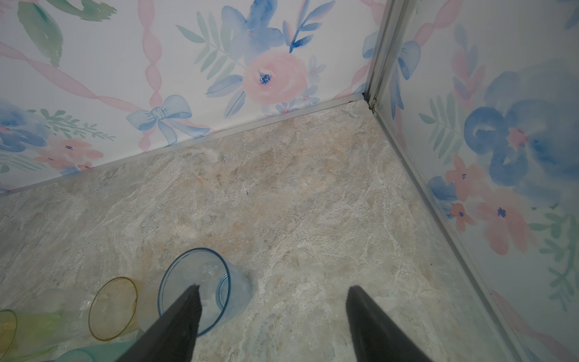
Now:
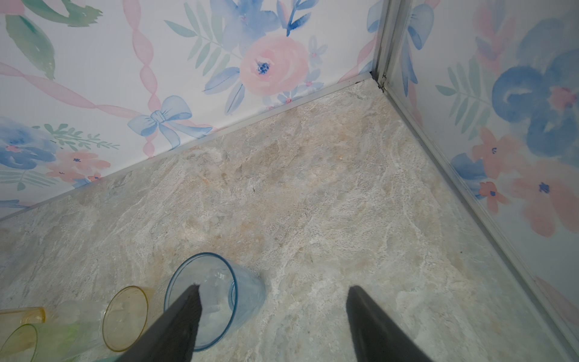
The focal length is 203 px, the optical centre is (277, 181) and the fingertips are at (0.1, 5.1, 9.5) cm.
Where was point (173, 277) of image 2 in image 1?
[167, 271]
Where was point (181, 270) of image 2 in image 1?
[177, 263]
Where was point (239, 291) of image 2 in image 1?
[232, 288]
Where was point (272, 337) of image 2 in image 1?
[255, 334]
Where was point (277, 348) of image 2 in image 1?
[260, 345]
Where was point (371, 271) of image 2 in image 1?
[352, 276]
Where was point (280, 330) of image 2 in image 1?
[264, 328]
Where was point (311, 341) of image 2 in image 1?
[292, 339]
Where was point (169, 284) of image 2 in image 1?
[163, 278]
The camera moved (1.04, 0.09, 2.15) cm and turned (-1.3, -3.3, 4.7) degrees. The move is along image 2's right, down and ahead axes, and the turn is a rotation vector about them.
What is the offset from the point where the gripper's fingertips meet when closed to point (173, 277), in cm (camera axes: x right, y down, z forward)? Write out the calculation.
Match in image 1: (167, 271)
Lens distortion: small
Corrected for the turn = (167, 271) rotated by (1.3, 3.3, -4.7) degrees = (190, 271)
Parallax in x = 190 - 173 = 17 px
Pixels from centre = 190 - 277 = -87 px
Depth = (focal length × move right - pixels from centre × move ahead) / parallax = (203 × 1.04 - (-87) × 2.15) / 17 = (211.12 - (-187.05)) / 17 = 398.17 / 17 = 23.4 cm
Right of the camera ≈ -11.9 cm
Down from the camera ≈ 10.3 cm
From the fingertips = (right, down, depth) - fingertips = (-11.9, 10.3, 23.4) - (0.1, 5.1, 9.5) = (-12.0, 5.2, 13.9) cm
Between the fingers? no
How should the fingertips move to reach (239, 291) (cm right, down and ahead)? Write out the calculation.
Match in image 1: (232, 288)
Lens distortion: small, but non-square pixels can throw off triangulation
Depth ≈ 21.2 cm
Right of the camera ≈ -3.9 cm
Down from the camera ≈ 10.7 cm
From the fingertips = (right, down, depth) - fingertips = (-3.9, 10.7, 21.2) - (0.1, 5.1, 9.5) = (-4.0, 5.6, 11.7) cm
Between the fingers? no
